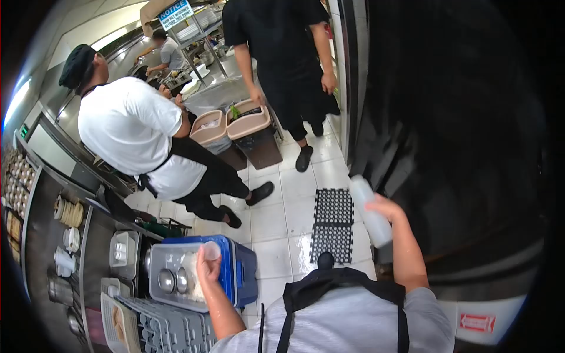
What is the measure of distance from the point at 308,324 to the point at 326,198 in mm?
1162

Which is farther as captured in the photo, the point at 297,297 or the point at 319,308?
the point at 297,297

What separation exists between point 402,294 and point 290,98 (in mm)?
1042

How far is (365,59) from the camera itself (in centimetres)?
64.3

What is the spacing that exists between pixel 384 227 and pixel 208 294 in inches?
19.90

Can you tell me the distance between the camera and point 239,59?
2.771 ft

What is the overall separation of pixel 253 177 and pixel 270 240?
60.2 centimetres

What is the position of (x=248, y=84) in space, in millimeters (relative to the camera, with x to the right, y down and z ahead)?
(-162, -527, 945)

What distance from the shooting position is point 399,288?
230mm

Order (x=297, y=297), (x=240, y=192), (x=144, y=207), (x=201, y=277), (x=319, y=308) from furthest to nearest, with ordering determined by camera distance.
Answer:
(x=144, y=207) > (x=240, y=192) > (x=201, y=277) > (x=297, y=297) > (x=319, y=308)

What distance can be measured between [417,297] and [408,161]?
617 millimetres

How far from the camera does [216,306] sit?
13.87 inches

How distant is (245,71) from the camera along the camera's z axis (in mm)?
882

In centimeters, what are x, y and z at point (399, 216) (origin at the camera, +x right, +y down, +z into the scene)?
(31.1, 10.3, 37.1)

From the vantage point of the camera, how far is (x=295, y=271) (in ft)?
3.677

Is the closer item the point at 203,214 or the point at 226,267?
the point at 226,267

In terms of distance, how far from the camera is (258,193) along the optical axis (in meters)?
1.408

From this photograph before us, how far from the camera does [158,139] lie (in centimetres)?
59.4

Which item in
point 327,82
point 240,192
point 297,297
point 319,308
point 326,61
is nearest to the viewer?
point 319,308

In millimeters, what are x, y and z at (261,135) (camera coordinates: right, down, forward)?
(-105, -292, 1289)

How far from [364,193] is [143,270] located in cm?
137.7

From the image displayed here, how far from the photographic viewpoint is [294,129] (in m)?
1.258
